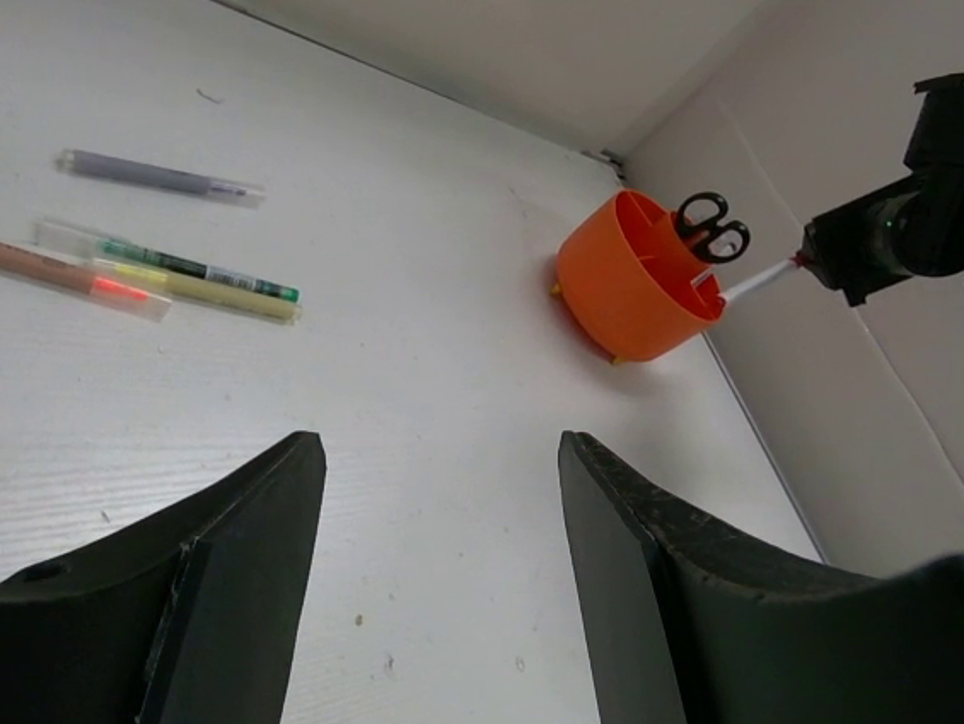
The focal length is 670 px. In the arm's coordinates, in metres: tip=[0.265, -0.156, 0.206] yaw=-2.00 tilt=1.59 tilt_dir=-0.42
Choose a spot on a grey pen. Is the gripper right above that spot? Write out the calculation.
Grey pen: at (75, 161)
Going straight down, the gripper lands at: (159, 667)
Error right in the image: about -0.121 m
Error up in the image: about 0.242 m
Image right, in the arm's axes = (cos(yaw), sin(yaw)) = (cos(-2.00), sin(-2.00)) = (-0.416, -0.909)
Image up, in the arm's axes = (-sin(yaw), cos(yaw)) = (0.909, -0.416)
Move = error right * image right + error up * image up = -0.121 * (-0.416, -0.909) + 0.242 * (0.909, -0.416) = (0.270, 0.009) m
Goal = tip + move = (0.265, -0.156) + (0.270, 0.009) = (0.535, -0.147) m
Length of the move = sqrt(0.270^2 + 0.009^2) = 0.270 m
Lined up (within 0.02 m)? 0.270 >= 0.02, so no
